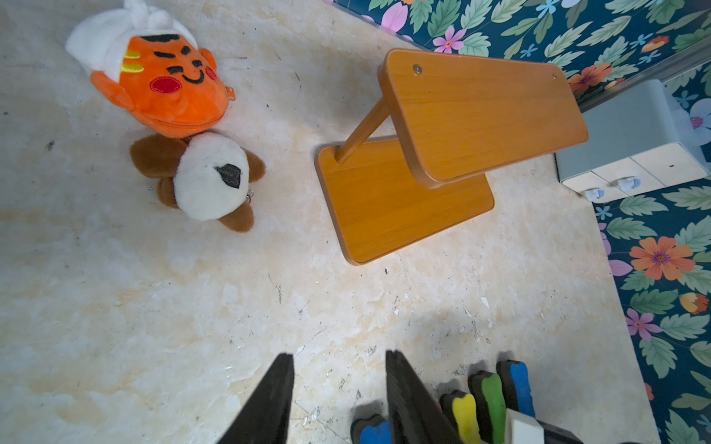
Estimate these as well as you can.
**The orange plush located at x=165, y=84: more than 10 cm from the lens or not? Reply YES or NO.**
YES.

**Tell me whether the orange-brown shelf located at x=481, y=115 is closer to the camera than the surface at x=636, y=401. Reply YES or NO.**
YES.

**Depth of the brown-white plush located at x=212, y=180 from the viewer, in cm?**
Close to 21 cm.

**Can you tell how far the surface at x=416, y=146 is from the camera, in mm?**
Looks like 163 mm.

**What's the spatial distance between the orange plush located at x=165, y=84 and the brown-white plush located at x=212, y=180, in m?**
Estimated: 0.07 m.

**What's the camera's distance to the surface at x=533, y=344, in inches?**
It's about 16 in away.

